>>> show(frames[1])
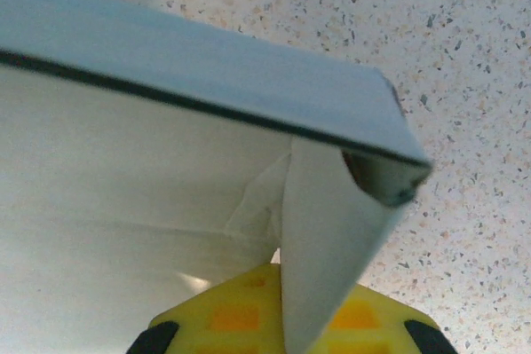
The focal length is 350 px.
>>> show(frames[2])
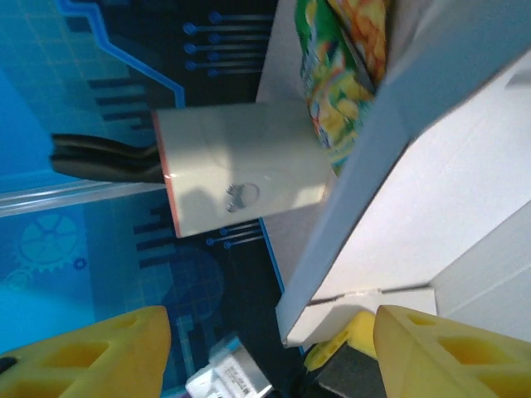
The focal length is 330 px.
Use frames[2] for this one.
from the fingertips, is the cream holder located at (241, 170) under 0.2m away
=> No.
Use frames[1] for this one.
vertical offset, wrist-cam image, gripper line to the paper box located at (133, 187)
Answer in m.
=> up 0.014
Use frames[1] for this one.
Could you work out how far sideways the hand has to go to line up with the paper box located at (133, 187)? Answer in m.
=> left 0.050
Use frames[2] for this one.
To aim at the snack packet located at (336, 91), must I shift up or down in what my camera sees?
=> up
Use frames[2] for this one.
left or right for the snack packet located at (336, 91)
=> right
